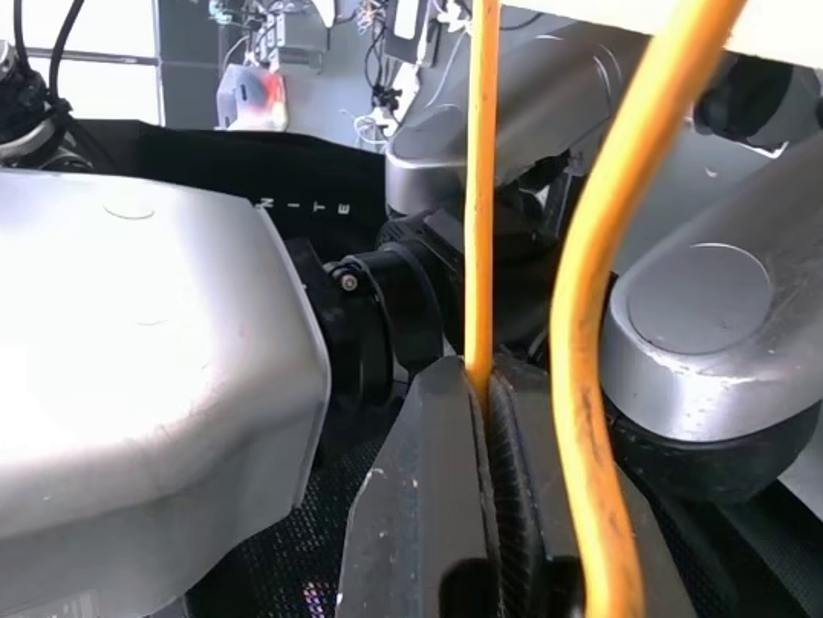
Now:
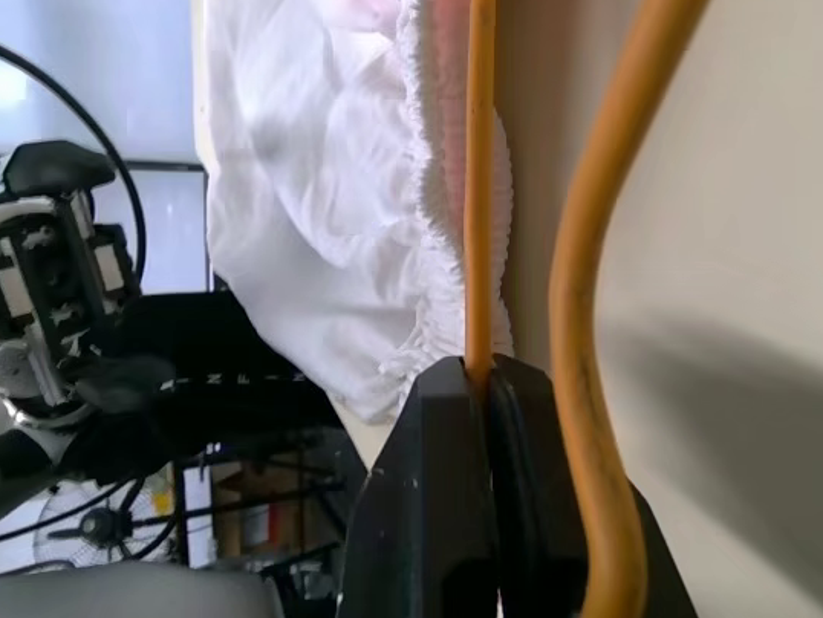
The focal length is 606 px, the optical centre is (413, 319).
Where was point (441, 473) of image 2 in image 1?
on the gripper
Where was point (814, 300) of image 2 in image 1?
out of view
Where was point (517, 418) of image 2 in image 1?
on the gripper
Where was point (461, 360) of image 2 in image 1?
on the gripper
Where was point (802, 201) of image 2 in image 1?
out of view
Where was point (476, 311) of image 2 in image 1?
moved
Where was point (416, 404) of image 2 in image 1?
on the gripper
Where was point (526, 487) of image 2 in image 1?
on the gripper
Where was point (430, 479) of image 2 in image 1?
on the gripper
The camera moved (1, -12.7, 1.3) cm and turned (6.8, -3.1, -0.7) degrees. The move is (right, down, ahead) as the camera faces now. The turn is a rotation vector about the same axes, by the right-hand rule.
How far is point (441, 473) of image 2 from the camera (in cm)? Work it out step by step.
In image 1: it moves with the camera, so can't triangulate
Depth by eye ~ 6.3 cm
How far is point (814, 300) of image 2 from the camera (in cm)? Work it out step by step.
In image 1: out of view, so can't triangulate
Depth by eye ~ 8.8 cm
